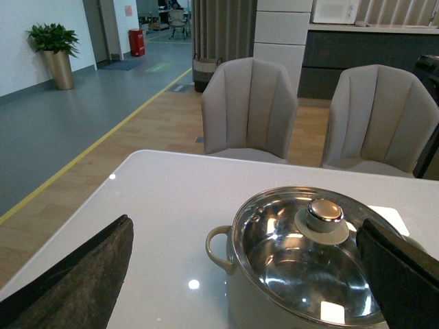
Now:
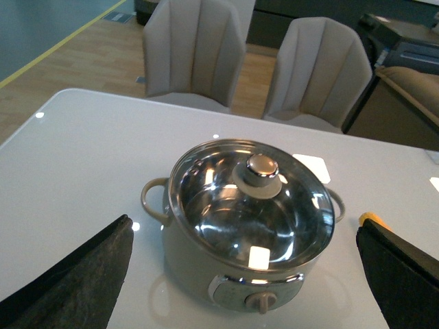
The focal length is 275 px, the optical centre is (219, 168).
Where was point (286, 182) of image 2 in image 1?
[354, 230]
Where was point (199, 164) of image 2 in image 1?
[260, 211]
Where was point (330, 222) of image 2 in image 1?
hidden
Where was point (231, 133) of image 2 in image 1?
[290, 182]
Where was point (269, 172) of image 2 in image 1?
[333, 216]
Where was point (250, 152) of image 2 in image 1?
[312, 198]
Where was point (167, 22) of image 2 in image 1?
[222, 87]
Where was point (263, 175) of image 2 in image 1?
[328, 219]
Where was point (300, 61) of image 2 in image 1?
[355, 108]
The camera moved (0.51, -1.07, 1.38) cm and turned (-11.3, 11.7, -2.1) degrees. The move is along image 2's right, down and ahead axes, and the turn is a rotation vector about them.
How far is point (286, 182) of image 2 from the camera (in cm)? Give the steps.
In image 1: (354, 230)
Lens distortion: small
Corrected for the turn = (354, 230) rotated by (11.3, -11.7, 2.1) degrees = (286, 176)
Shift in y = 176 - 182 = -6 px, too small to triangulate
Estimated depth: about 43.6 cm
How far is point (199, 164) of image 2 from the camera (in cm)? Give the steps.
In image 1: (260, 211)
Lens distortion: small
Corrected for the turn = (260, 211) rotated by (11.3, -11.7, 2.1) degrees = (203, 157)
Shift in y = 157 - 164 = -7 px, too small to triangulate
Estimated depth: about 43.4 cm
